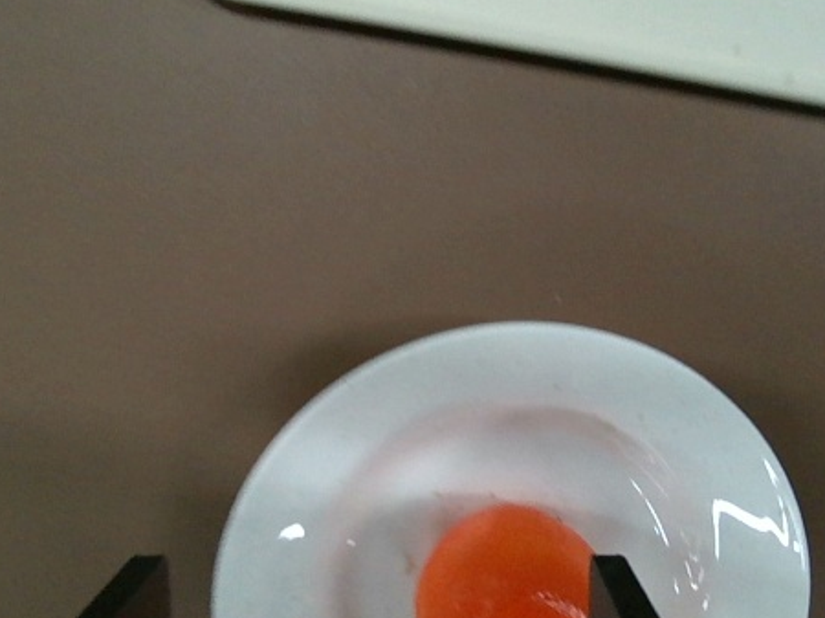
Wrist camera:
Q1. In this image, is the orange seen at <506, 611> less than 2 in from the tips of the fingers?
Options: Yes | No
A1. No

